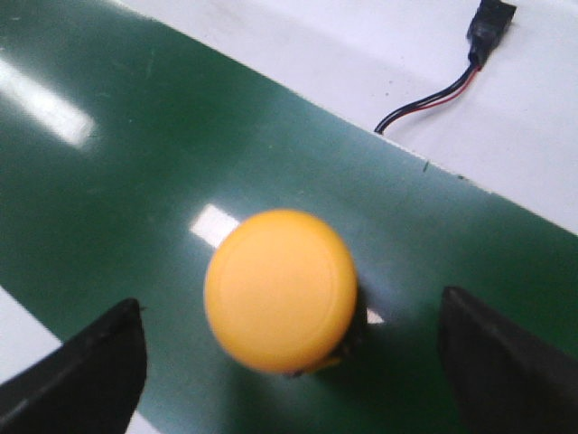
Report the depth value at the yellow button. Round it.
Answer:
Somewhere near 11 cm.
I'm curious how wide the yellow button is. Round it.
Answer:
My estimate is 4 cm.
